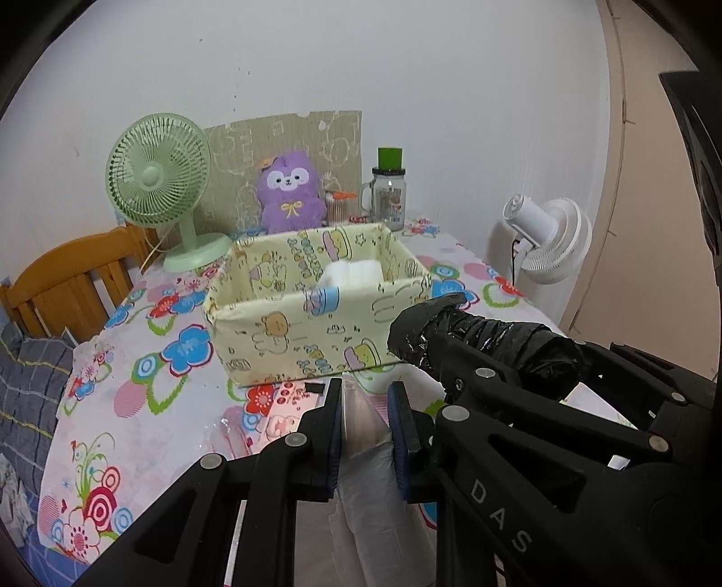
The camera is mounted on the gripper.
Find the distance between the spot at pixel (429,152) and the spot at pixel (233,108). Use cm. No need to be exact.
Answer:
51 centimetres
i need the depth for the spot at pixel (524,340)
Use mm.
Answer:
99 millimetres
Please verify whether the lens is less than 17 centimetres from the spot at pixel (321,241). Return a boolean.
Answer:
false
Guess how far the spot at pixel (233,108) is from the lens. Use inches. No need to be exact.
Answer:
18 inches
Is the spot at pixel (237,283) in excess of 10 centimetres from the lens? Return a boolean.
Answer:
true
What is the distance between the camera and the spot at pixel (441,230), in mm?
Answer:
601 millimetres
